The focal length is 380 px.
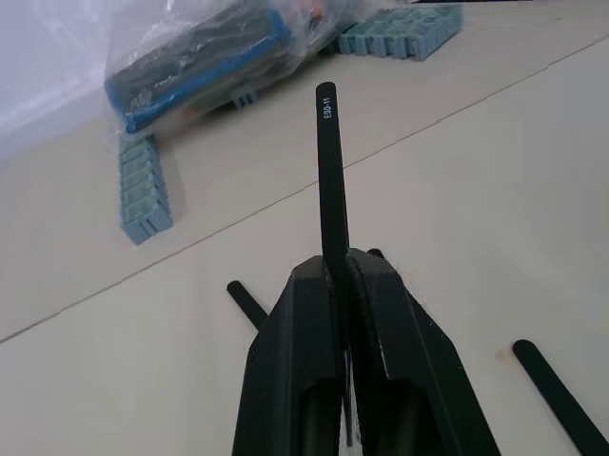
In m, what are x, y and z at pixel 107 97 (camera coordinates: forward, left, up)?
(0.326, 0.172, 0.114)

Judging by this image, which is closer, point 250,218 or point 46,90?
point 250,218

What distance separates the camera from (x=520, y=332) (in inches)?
5.56

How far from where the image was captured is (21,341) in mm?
243

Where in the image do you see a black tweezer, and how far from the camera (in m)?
(328, 162), 0.104 m

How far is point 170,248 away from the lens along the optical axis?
0.834 feet

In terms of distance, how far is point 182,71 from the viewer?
12.15 inches

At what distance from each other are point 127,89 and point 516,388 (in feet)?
1.111

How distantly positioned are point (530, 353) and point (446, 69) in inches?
9.24

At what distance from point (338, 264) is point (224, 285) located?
0.134 meters

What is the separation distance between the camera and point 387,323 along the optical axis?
0.215ft

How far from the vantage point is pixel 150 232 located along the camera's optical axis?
264 mm

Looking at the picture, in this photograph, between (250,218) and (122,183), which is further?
(122,183)

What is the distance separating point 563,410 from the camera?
11.9cm

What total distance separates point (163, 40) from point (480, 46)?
268mm

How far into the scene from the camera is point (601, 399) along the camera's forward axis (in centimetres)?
12.0

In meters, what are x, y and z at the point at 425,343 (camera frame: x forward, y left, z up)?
(0.063, -0.021, -0.020)

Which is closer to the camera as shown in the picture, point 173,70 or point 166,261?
point 166,261
